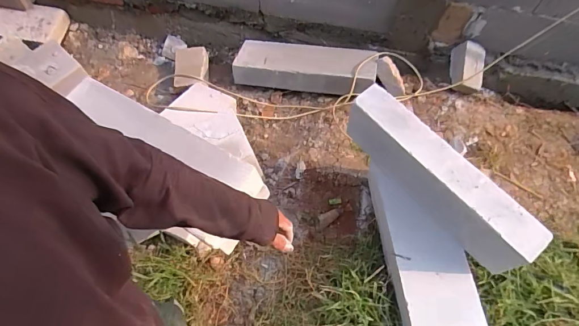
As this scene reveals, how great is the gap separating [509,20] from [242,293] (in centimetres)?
144.9

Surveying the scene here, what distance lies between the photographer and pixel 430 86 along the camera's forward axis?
5.055ft

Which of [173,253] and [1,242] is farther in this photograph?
[173,253]

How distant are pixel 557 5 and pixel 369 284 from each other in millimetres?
1226

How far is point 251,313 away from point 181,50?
118.3 cm

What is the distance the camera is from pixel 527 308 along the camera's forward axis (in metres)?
1.062

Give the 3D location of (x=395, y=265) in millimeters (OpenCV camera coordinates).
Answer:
(305, 293, 1041)

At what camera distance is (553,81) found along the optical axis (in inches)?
62.12

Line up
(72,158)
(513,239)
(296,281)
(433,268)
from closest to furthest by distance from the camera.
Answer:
(72,158)
(513,239)
(433,268)
(296,281)

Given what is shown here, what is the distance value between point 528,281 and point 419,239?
0.374 metres

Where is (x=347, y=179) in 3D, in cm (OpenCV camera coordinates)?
(21.4, 6.2, 134.9)

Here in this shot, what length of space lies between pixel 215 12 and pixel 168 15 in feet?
0.743

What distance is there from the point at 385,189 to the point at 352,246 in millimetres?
253

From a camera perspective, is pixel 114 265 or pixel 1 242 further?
pixel 114 265

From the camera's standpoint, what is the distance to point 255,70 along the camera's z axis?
59.52 inches

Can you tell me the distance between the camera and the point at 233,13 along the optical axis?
63.55 inches

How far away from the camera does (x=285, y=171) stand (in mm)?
1381

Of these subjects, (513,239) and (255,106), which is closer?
(513,239)

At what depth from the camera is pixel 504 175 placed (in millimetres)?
1338

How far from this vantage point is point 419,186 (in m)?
0.996

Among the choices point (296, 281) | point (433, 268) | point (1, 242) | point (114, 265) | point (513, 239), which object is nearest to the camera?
point (1, 242)

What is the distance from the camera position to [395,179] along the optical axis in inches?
41.93

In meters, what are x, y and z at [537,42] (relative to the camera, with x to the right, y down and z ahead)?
(0.920, -0.445, 1.348)
